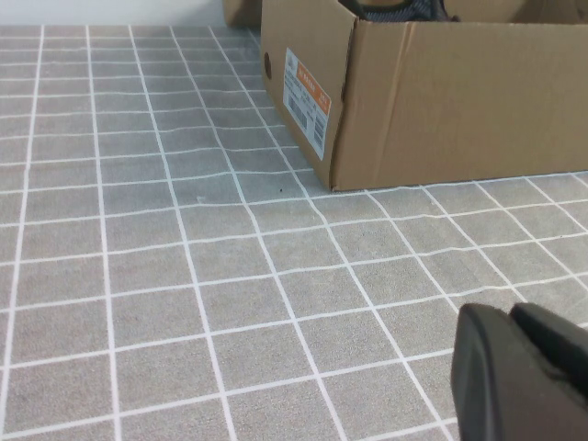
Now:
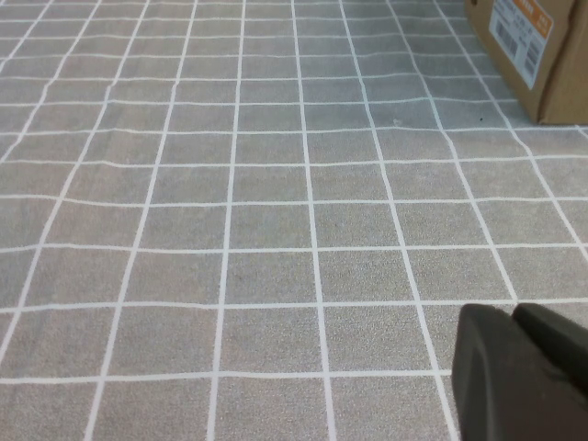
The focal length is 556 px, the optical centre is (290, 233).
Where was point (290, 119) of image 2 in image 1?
[87, 204]
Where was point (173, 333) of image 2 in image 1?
out of view
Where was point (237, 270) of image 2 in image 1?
[20, 389]
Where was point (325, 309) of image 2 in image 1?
[123, 419]
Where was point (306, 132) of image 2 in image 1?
[104, 217]
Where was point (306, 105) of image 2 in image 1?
[105, 186]
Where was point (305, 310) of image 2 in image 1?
[100, 424]
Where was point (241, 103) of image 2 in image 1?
[30, 189]
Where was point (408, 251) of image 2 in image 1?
[213, 337]
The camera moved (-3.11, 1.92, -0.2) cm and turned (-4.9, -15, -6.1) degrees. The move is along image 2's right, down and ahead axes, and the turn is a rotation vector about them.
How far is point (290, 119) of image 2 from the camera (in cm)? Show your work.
Match in image 1: (87, 204)
Lens distortion: small
Without the rotation = (87, 204) rotated by (4.9, 15, 6.1) degrees = (246, 146)
Parallax in x = 246 − 290 = -44 px
Pixels from centre = 246 − 290 = -44 px
Depth = (focal length × move right − pixels from centre × move ahead) ÷ parallax = (556 × (-3.11) − (-44) × (-0.2)) ÷ (-44) = (-1729.16 − 8.8) ÷ (-44) = -1737.96 ÷ (-44) = 39.5 cm
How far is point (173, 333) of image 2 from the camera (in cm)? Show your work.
Match in image 1: out of view, so can't triangulate
Depth by eye ≈ 26.2 cm
